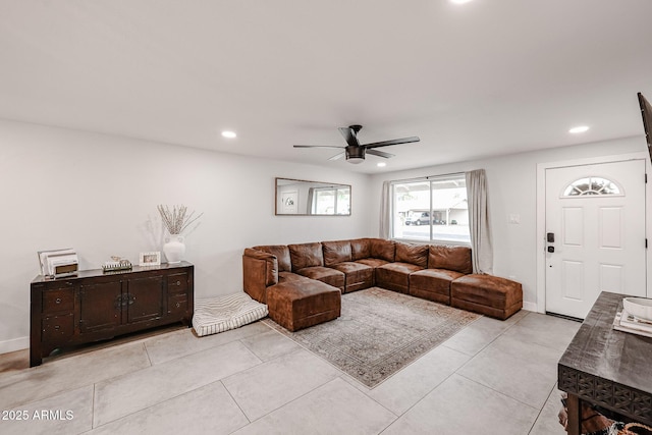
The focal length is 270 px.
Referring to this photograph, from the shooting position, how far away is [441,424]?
1842 mm

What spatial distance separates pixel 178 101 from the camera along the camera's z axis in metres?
2.40

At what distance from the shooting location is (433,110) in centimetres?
256

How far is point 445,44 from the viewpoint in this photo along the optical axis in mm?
1572

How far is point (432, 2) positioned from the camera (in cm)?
127

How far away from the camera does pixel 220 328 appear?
325cm

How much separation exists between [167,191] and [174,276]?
1.26 metres

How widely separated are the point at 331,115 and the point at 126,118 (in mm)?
2118

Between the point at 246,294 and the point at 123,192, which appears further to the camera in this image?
the point at 246,294

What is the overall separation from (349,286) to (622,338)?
3.78 m

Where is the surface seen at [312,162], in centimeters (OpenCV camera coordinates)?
(-26, -104, 513)

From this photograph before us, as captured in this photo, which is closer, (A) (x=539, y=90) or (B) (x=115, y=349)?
(A) (x=539, y=90)

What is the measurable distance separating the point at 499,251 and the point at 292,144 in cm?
372

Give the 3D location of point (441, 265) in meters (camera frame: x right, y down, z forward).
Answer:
(2.11, 0.88, 4.97)

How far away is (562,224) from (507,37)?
11.5 ft

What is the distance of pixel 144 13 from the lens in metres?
1.35

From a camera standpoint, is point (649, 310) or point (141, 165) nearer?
point (649, 310)

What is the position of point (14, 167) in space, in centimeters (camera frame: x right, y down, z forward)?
(-328, -53, 286)

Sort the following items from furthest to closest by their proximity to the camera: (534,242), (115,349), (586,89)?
(534,242), (115,349), (586,89)

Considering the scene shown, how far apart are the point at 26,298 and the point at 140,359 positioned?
1.53 metres

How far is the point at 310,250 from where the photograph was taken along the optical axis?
5.13m

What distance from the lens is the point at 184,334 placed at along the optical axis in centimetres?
320

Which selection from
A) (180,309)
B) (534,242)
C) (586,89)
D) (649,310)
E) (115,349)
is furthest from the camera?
(534,242)
